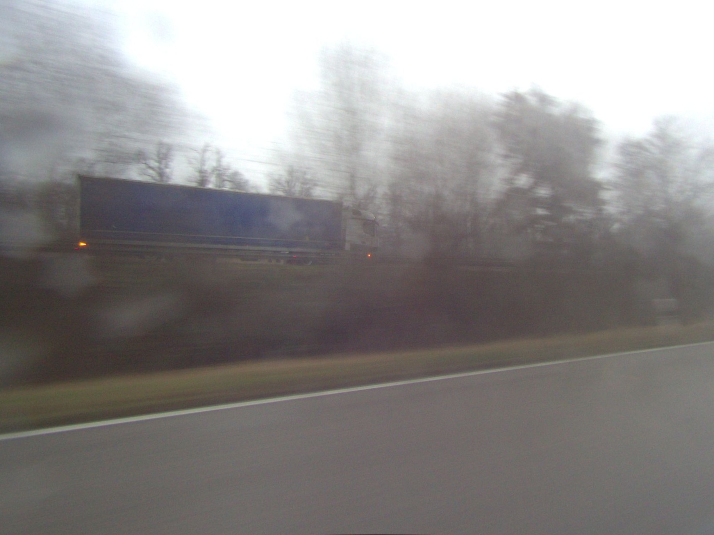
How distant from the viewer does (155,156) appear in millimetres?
10022

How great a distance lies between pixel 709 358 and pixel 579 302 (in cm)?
792

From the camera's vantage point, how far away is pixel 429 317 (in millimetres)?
11590

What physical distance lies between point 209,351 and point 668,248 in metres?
20.6

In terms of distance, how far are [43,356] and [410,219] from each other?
8.49 m

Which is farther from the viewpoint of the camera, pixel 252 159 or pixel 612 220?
pixel 612 220

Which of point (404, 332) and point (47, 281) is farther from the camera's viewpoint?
point (404, 332)

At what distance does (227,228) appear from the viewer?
80.0ft

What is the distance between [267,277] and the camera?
10.3 meters

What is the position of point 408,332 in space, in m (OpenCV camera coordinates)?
(1.34, 1.62, 11.31)

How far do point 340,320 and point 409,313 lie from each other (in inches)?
71.3

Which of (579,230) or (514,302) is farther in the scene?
(579,230)

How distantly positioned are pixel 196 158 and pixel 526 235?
10045mm

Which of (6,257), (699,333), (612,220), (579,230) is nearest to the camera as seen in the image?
(6,257)

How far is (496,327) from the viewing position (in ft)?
42.4

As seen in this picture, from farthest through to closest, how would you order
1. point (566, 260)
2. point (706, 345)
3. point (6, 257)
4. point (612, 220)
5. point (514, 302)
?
point (612, 220), point (566, 260), point (514, 302), point (706, 345), point (6, 257)

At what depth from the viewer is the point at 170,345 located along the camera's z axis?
868cm

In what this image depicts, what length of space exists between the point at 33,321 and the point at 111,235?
235 centimetres

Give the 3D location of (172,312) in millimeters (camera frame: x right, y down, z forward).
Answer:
(-3671, 866, 9003)

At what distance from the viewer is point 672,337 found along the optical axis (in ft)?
31.5

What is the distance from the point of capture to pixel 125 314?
28.6ft

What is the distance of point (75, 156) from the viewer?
8.39 meters

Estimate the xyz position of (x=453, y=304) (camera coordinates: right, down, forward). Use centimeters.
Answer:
(270, 99, 1220)
